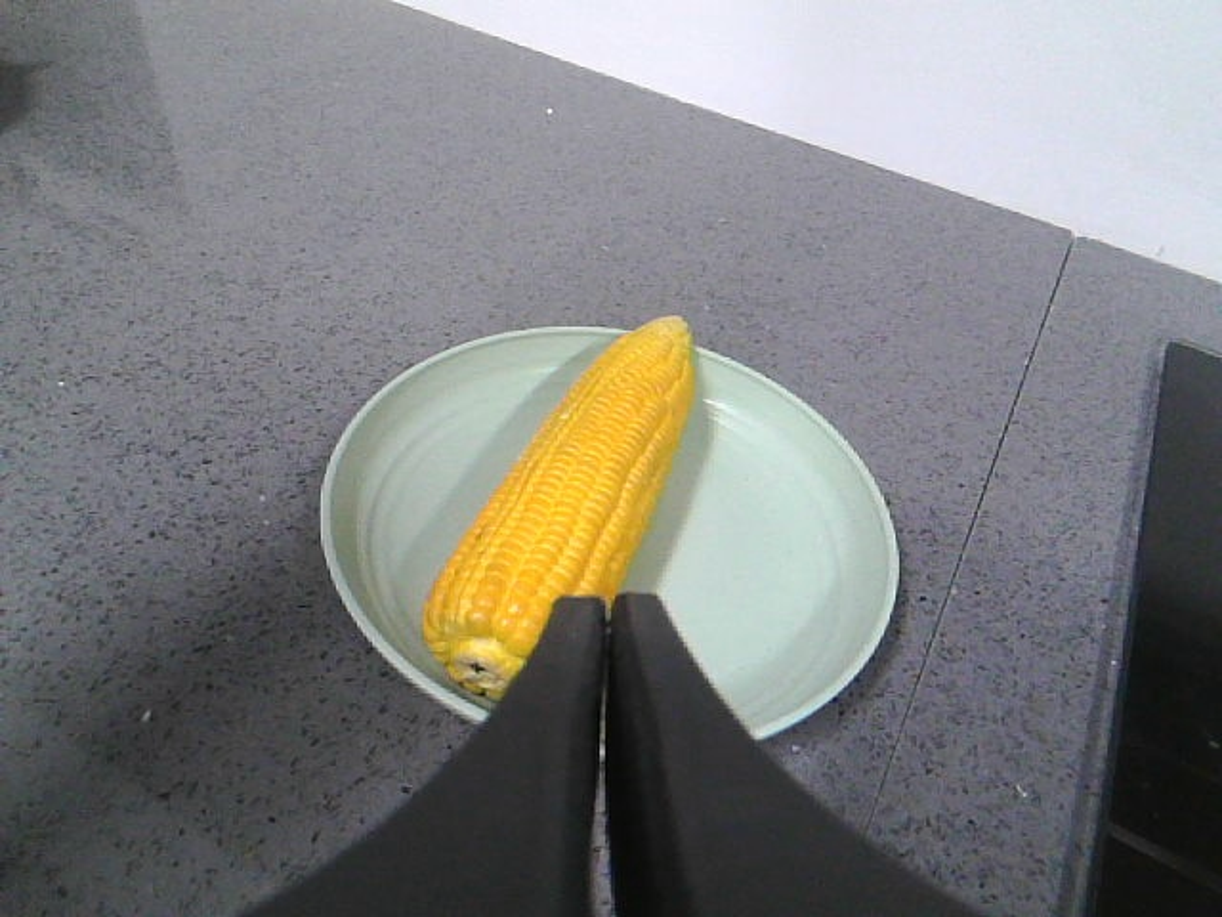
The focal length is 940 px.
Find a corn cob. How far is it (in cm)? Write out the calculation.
Pixel: (562, 526)
Opposite edges: (515, 462), (635, 547)
Span in the image = sqrt((635 - 515)^2 + (547 - 462)^2) = 147 px
Physical span ≈ 4.8 cm
Depth = focal length * physical span / span in the image = 940 * 4.8 / 147 = 30.7 cm
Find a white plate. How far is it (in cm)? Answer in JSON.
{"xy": [770, 558], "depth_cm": 31.5}
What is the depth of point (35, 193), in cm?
43.6
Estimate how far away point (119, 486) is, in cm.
31.3
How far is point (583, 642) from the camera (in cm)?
10.1
